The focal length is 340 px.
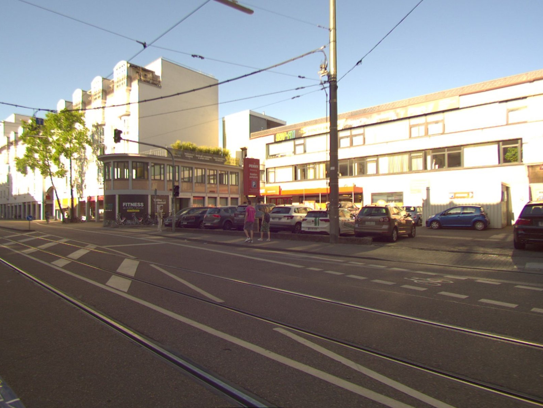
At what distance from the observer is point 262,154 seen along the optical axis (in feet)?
140

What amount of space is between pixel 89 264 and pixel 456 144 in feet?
94.8

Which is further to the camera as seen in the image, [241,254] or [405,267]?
[241,254]

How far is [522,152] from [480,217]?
401 inches

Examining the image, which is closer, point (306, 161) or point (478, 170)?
point (478, 170)

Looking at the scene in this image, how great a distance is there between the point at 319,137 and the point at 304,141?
1.94 m

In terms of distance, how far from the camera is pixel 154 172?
32722 mm

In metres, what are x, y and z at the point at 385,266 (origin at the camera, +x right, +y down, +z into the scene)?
(3.33, 1.77, 10.13)

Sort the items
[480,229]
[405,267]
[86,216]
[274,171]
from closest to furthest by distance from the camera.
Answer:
[405,267], [480,229], [274,171], [86,216]

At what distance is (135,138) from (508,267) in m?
36.9

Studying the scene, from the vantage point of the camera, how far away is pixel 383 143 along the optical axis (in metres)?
33.2

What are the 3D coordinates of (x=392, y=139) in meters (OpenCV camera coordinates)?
(11.45, -5.98, 32.88)

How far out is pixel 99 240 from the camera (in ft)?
67.2

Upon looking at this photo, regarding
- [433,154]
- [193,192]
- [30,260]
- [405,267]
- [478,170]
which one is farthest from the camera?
[193,192]

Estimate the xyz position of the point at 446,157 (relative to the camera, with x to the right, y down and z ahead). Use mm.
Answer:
(14838, -3861, 29653)

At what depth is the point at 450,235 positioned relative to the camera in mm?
19042

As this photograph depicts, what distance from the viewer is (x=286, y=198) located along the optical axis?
124 feet

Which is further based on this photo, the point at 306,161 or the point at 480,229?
the point at 306,161

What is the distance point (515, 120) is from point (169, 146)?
34015mm

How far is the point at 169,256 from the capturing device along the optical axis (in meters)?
12.2

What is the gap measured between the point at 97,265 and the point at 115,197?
23.2 metres

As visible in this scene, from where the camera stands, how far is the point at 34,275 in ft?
26.8

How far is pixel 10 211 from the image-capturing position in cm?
7392
